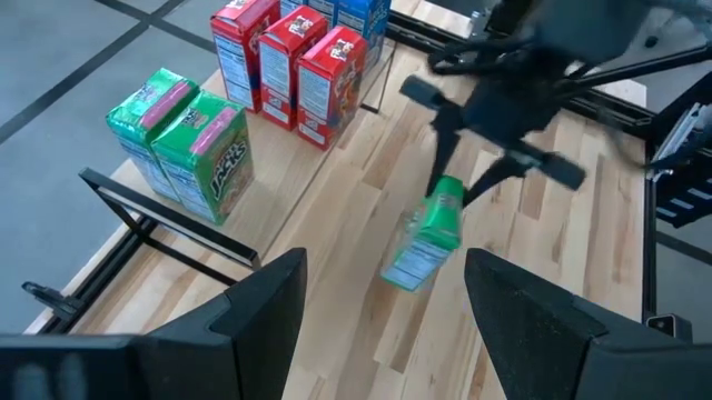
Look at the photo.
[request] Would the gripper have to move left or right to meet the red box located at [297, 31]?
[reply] left
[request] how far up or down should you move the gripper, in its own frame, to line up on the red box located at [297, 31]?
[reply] up 95 mm
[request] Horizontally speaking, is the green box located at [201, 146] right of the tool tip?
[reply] no
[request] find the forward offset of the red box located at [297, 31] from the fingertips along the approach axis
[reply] ~304 mm
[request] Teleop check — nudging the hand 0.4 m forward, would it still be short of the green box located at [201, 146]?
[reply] no
